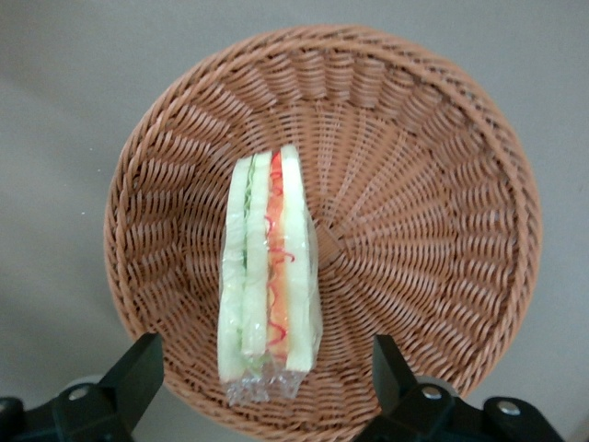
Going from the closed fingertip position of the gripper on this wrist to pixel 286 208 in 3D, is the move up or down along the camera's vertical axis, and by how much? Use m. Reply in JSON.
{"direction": "up", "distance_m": 0.063}

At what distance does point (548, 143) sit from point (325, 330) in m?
0.23

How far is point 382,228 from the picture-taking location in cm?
27.3

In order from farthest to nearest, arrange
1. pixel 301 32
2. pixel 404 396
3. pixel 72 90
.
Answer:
1. pixel 72 90
2. pixel 301 32
3. pixel 404 396

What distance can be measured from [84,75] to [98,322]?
0.20 meters

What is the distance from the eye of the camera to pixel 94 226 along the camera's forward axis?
0.29 meters

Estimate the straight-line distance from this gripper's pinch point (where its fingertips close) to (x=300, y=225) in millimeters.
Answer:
73

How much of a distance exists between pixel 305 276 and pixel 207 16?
207 millimetres

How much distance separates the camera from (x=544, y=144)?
0.908 ft

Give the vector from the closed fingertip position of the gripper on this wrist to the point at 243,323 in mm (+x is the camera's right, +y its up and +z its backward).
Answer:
(-15, 2, -20)

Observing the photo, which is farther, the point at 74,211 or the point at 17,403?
the point at 74,211

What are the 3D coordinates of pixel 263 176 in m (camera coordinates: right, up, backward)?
(-0.022, 0.033, -0.238)

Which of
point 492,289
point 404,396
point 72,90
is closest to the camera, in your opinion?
point 404,396

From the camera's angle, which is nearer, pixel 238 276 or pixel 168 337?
pixel 238 276

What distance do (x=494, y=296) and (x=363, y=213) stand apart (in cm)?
10.9

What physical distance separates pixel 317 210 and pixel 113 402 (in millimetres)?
189

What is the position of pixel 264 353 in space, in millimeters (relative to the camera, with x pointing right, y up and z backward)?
(-16, -63, -176)

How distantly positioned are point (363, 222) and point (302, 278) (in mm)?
96

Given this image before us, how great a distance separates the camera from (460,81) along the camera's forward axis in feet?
0.70

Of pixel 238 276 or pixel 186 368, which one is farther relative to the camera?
pixel 186 368

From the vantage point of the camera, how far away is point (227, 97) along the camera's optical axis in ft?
0.78

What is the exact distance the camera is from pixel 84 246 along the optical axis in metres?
0.30

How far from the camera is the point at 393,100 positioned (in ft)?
0.80

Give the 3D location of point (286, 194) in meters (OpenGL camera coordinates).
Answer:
(-0.006, 0.019, -0.224)

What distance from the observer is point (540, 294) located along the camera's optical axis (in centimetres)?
29.9

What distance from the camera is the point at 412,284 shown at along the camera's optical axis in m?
0.28

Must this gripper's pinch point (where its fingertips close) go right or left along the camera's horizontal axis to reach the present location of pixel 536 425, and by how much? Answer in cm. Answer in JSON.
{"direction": "right", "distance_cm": 7.2}
